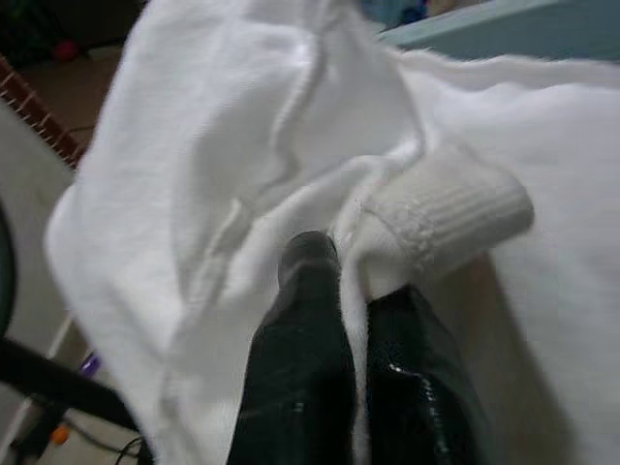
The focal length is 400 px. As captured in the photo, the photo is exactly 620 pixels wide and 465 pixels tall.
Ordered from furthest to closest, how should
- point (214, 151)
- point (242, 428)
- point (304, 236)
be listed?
point (214, 151) > point (304, 236) > point (242, 428)

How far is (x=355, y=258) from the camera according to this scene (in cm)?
6.4

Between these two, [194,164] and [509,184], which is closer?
[509,184]

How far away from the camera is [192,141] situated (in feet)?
0.367

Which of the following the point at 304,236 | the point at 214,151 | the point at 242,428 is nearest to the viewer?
the point at 242,428

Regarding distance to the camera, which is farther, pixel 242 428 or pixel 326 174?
pixel 326 174

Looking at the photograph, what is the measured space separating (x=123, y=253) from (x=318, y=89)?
0.269ft

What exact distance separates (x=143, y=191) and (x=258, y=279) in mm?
58

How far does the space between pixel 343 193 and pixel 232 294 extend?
0.126ft

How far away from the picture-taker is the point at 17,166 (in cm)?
87.7

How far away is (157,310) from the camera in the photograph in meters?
0.110

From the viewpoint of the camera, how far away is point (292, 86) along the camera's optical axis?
11.0cm

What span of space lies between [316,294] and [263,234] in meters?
0.042

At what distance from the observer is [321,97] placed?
4.42 inches

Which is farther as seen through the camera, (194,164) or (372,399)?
(194,164)

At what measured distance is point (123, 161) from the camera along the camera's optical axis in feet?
0.448

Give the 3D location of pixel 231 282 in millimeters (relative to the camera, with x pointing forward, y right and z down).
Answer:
(98, -21, 12)

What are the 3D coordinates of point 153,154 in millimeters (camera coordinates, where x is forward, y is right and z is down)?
(129, -54, -27)

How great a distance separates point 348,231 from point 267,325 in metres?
0.034

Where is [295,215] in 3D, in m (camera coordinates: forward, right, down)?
(0.102, -0.005, -0.005)

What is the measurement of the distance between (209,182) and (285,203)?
0.023m

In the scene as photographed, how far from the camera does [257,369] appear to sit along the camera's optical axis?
0.196 feet

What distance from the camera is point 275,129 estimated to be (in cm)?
11.0
